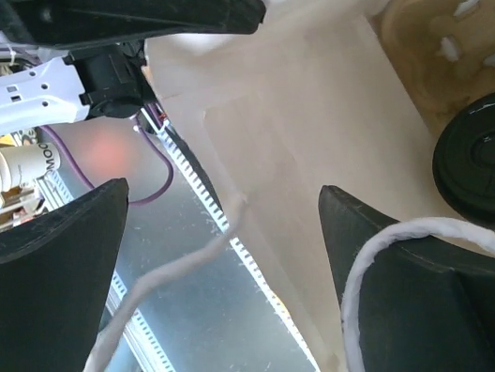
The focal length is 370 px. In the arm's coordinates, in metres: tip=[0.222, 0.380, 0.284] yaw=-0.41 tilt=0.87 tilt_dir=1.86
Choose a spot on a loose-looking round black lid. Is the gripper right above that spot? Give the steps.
Loose-looking round black lid: pixel (481, 153)
Going straight down, the gripper lands at: (231, 186)
Error right in the picture ≈ 0.079 m
Error up in the picture ≈ -0.004 m
Picture right, in the arm's axes = (cos(yaw), sin(yaw)) = (cos(-0.41), sin(-0.41)) = (0.917, -0.399)
Picture up, in the arm's axes = (-sin(yaw), cos(yaw)) = (0.399, 0.917)
Move = error right × picture right + error up × picture up = 0.079 × (0.917, -0.399) + (-0.004) × (0.399, 0.917) = (0.071, -0.035) m
Goal = tip + move = (0.222, 0.380) + (0.071, -0.035) = (0.293, 0.345) m
Length of the move = √(0.071² + (-0.035)²) = 0.079 m
Lined up (within 0.02 m)? 0.079 ≥ 0.02, so no
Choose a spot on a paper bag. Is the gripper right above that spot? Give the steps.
Paper bag: pixel (289, 109)
Going straight down, the gripper lands at: (231, 186)
Error right in the picture ≈ -0.003 m
Error up in the picture ≈ 0.026 m
Picture right, in the arm's axes = (cos(yaw), sin(yaw)) = (cos(-0.41), sin(-0.41)) = (0.917, -0.399)
Picture up, in the arm's axes = (-sin(yaw), cos(yaw)) = (0.399, 0.917)
Move = error right × picture right + error up × picture up = -0.003 × (0.917, -0.399) + 0.026 × (0.399, 0.917) = (0.008, 0.025) m
Goal = tip + move = (0.222, 0.380) + (0.008, 0.025) = (0.230, 0.405) m
Length of the move = √(0.008² + 0.025²) = 0.026 m
Lined up (within 0.02 m)? 0.026 ≥ 0.02, so no
